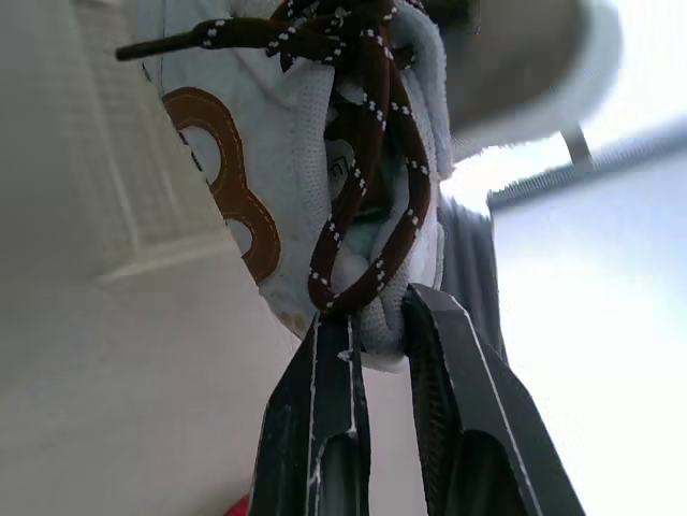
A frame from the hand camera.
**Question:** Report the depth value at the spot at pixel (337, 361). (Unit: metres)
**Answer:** 0.070 metres

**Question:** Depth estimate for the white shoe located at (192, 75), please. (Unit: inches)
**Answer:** 4.6 inches

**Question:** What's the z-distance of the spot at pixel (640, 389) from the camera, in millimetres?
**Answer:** 632 millimetres

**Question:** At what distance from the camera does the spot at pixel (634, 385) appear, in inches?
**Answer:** 25.1 inches

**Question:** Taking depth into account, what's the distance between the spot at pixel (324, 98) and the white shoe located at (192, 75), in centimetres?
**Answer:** 4.8 centimetres

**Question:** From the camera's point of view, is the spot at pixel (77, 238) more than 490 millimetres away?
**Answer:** no

